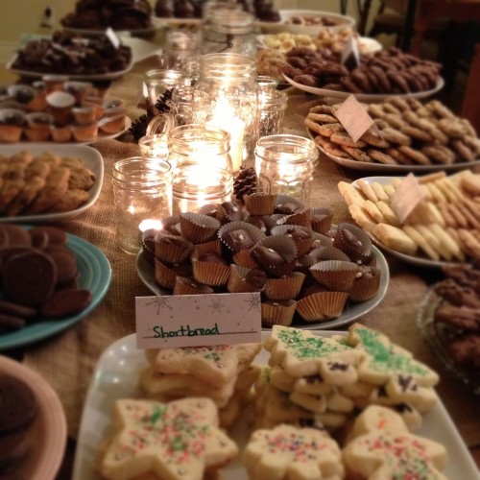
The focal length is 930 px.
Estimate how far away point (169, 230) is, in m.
0.92
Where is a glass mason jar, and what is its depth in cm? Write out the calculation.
Location: (228, 101)
Endpoints: (219, 53), (239, 169)
Span in the image = √((239 - 219)² + (169 - 53)²) = 118 px
Actual span ≈ 15.2 cm
Distance = focal length × actual span / span in the image = 930 × 15.2 / 118 = 119.8 cm
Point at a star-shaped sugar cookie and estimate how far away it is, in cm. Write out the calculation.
Location: (204, 361)
Endpoints: (150, 362), (254, 357)
Span in the image = √((254 - 150)² + (362 - 357)²) = 104 px
Actual span ≈ 8.3 cm
Distance = focal length × actual span / span in the image = 930 × 8.3 / 104 = 74.2 cm
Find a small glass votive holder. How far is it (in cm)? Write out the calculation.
Location: (139, 197)
Endpoints: (127, 252), (149, 158)
Span in the image = √((149 - 127)² + (252 - 158)²) = 97 px
Actual span ≈ 10.5 cm
Distance = focal length × actual span / span in the image = 930 × 10.5 / 97 = 100.7 cm
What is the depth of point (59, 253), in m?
0.85
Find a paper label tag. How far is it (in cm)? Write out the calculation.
Location: (198, 320)
Endpoints: (136, 323), (260, 317)
Span in the image = √((260 - 136)² + (323 - 317)²) = 124 px
Actual span ≈ 9.8 cm
Distance = focal length × actual span / span in the image = 930 × 9.8 / 124 = 73.5 cm
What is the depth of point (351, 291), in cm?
86.7
